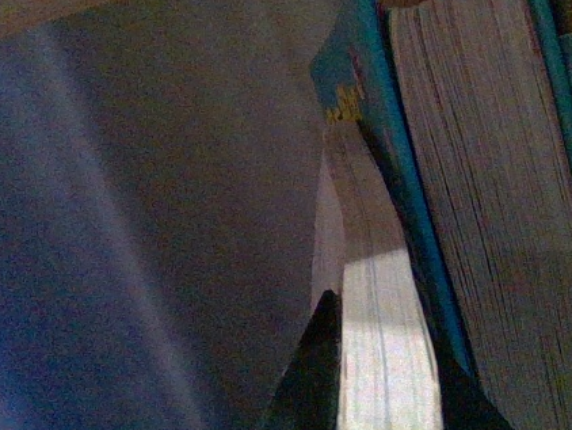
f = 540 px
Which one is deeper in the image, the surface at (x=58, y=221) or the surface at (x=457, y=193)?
the surface at (x=58, y=221)

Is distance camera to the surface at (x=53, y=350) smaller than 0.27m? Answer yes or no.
no

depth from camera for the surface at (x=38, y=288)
~0.458m

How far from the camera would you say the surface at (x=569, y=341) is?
~0.124m

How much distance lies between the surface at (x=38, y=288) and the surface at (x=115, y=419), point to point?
~0.134m

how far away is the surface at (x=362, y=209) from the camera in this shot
~0.105m

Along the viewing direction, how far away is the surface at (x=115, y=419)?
~0.485m

